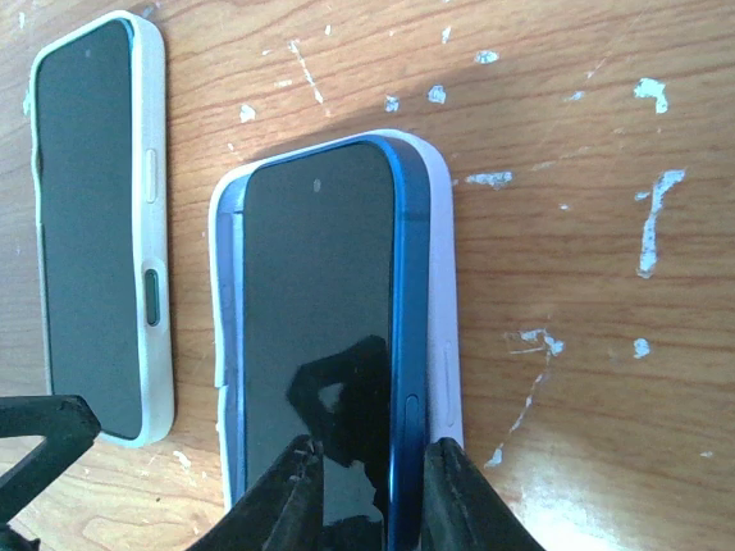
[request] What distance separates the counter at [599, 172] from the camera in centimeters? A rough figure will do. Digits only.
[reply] 10
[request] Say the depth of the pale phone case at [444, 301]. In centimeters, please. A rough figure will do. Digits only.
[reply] 11
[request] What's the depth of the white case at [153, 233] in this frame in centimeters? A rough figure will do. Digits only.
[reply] 17
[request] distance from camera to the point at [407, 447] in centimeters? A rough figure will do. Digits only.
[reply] 10
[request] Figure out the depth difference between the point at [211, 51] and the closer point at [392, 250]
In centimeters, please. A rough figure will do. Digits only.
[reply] 6
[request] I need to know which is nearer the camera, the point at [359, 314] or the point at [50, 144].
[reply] point at [359, 314]
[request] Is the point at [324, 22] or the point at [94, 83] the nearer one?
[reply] point at [324, 22]
